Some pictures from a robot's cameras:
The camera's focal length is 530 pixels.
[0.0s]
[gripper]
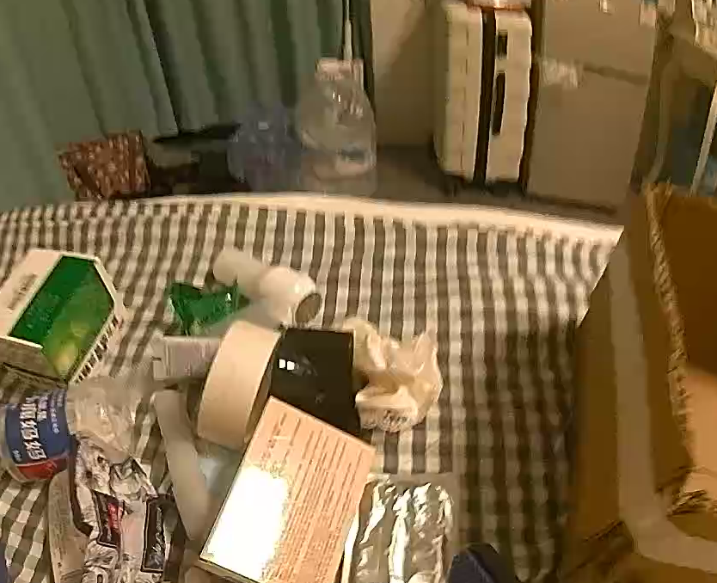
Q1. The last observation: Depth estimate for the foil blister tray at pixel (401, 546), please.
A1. 28.9 cm

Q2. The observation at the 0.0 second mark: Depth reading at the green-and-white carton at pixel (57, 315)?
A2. 33.5 cm

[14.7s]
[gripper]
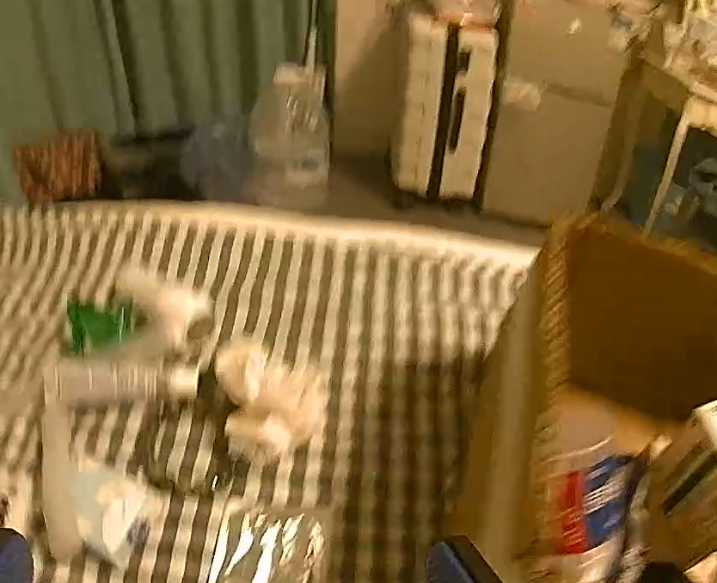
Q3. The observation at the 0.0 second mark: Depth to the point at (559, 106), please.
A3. 154.0 cm

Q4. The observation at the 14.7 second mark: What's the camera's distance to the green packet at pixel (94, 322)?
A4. 36.9 cm

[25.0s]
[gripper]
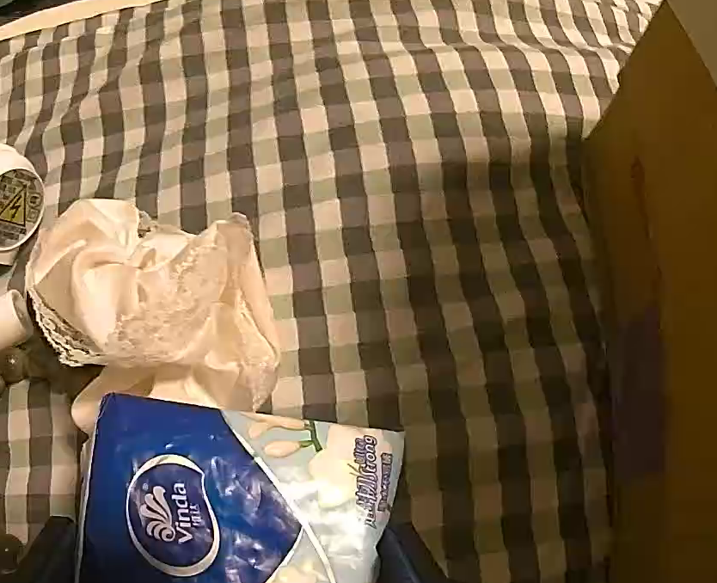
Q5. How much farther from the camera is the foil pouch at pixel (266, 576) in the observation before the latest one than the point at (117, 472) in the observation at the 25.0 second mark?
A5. 17.5 cm

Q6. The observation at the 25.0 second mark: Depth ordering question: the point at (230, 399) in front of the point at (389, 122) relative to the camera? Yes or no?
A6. Yes

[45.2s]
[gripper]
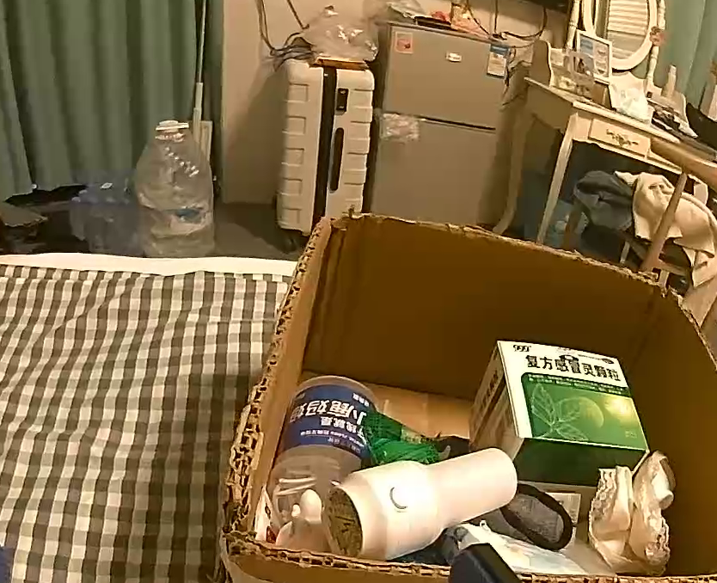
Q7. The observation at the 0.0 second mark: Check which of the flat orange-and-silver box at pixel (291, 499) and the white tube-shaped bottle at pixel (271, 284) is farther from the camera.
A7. The white tube-shaped bottle

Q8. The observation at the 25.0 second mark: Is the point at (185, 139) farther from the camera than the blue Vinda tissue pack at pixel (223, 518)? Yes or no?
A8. Yes

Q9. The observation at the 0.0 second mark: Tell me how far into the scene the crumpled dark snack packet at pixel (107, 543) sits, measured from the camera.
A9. 24.0 cm

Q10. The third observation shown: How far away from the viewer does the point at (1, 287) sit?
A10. 18.1 cm

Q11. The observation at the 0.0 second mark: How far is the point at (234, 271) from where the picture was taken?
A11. 43.3 cm

